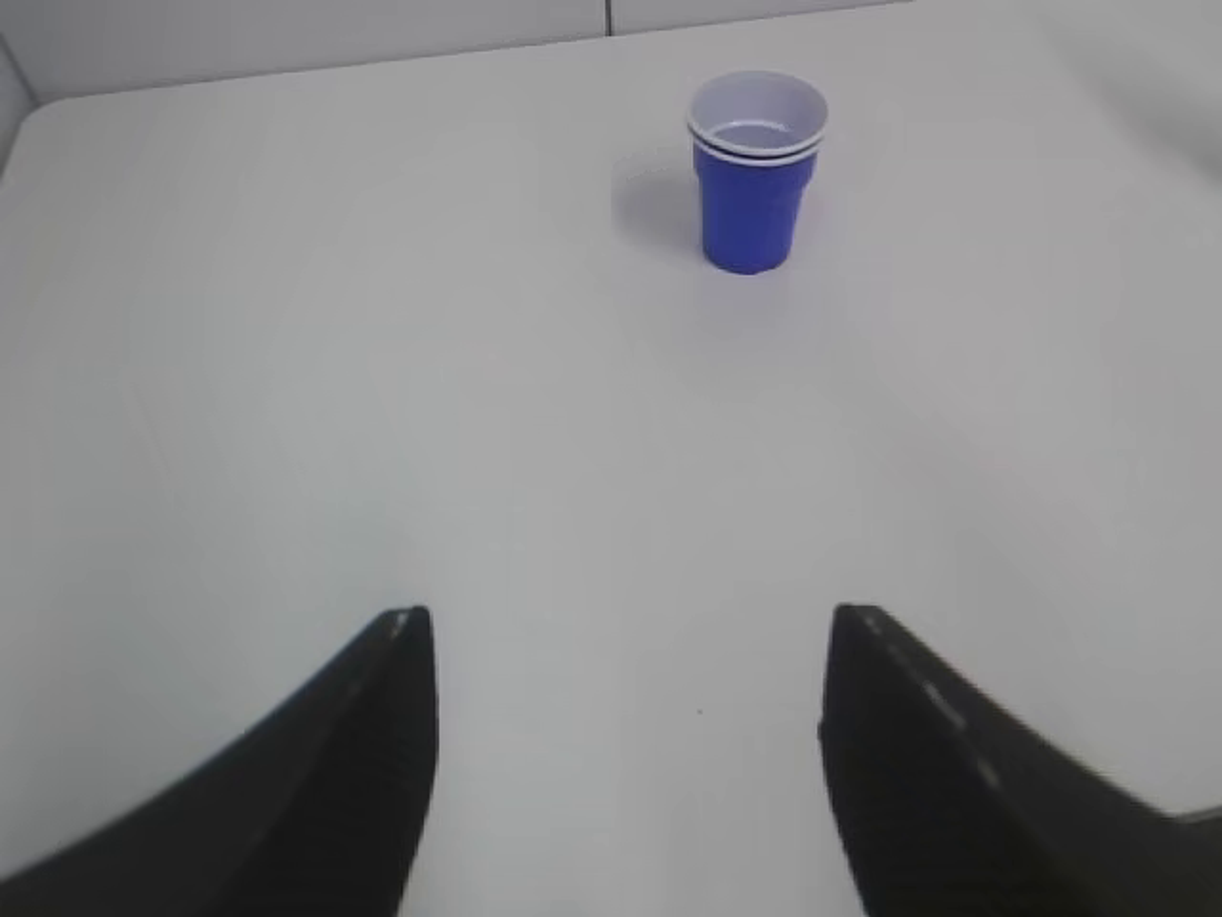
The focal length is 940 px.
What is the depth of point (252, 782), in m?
0.078
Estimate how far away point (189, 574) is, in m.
0.410
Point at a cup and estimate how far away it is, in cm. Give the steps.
Location: (757, 123)
Endpoints: (718, 266), (770, 74)
Size in the image = √((770 - 718)² + (266 - 74)²) = 199 px
Physical size ≈ 10.3 cm
Depth = focal length × physical size / size in the image = 940 × 10.3 / 199 = 48.7 cm
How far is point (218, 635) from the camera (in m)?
0.392
